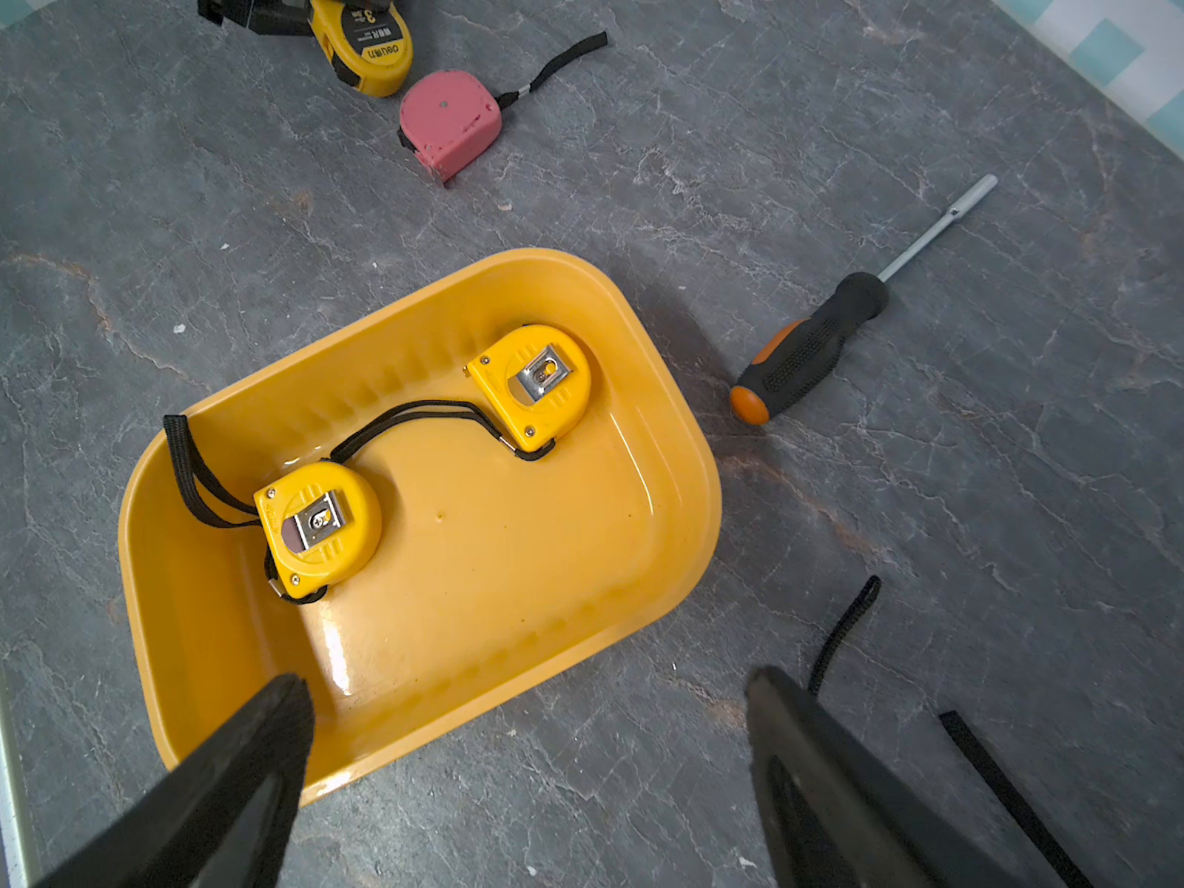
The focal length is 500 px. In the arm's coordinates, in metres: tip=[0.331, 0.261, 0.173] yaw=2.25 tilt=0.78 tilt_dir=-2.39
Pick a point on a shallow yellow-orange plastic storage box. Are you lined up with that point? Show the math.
Shallow yellow-orange plastic storage box: pixel (530, 559)
Spot straight below the gripper: (549, 650)
Gap right in the picture ≈ -0.010 m
Gap up in the picture ≈ 0.038 m
Picture right, in the arm's axes = (cos(yaw), sin(yaw)) = (cos(2.25), sin(2.25)) = (-0.628, 0.778)
Picture up, in the arm's axes = (-sin(yaw), cos(yaw)) = (-0.778, -0.628)
Move = gap right · picture right + gap up · picture up = -0.010 · (-0.628, 0.778) + 0.038 · (-0.778, -0.628) = (-0.023, -0.032) m
New position = tip + move = (0.331, 0.261) + (-0.023, -0.032) = (0.308, 0.229) m
Distance to move = √((-0.023)² + (-0.032)²) = 0.039 m
Lined up (within 0.02 m)? 0.039 ≥ 0.02, so no
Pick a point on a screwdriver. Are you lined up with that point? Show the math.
Screwdriver: pixel (792, 365)
Spot straight below the gripper: (549, 650)
Gap right in the picture ≈ 0.120 m
Gap up in the picture ≈ 0.122 m
Picture right, in the arm's axes = (cos(yaw), sin(yaw)) = (cos(2.25), sin(2.25)) = (-0.628, 0.778)
Picture up, in the arm's axes = (-sin(yaw), cos(yaw)) = (-0.778, -0.628)
Move = gap right · picture right + gap up · picture up = 0.120 · (-0.628, 0.778) + 0.122 · (-0.778, -0.628) = (-0.170, 0.017) m
New position = tip + move = (0.331, 0.261) + (-0.170, 0.017) = (0.161, 0.278) m
Distance to move = √((-0.170)² + 0.017²) = 0.171 m
Lined up (within 0.02 m)? 0.171 ≥ 0.02, so no
